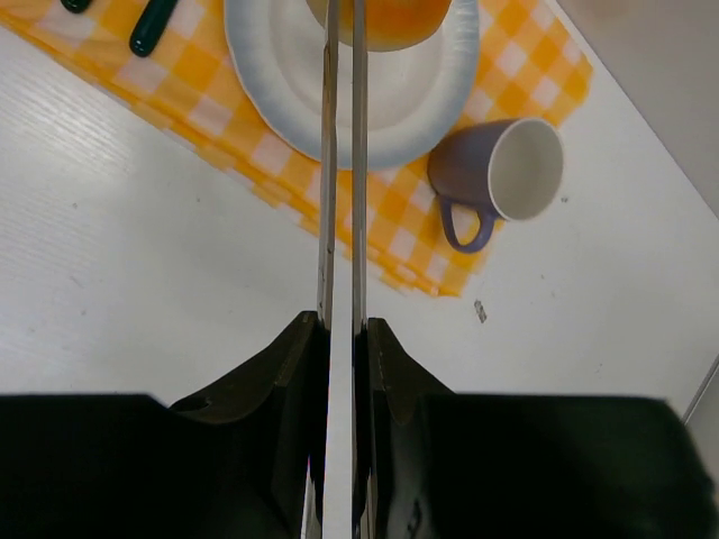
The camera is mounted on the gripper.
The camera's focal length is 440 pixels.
**Question:** Please tell me whether the spot at pixel <33, 163> or the spot at pixel <681, 88> is farther from the camera.
**Answer:** the spot at pixel <681, 88>

**Question:** Where in the image can you see the plate?
**Answer:** <271, 101>

**Question:** Distance from the spot at pixel <7, 323> to the spot at pixel <521, 304>? In inches, please.
**Answer:** 19.5 inches

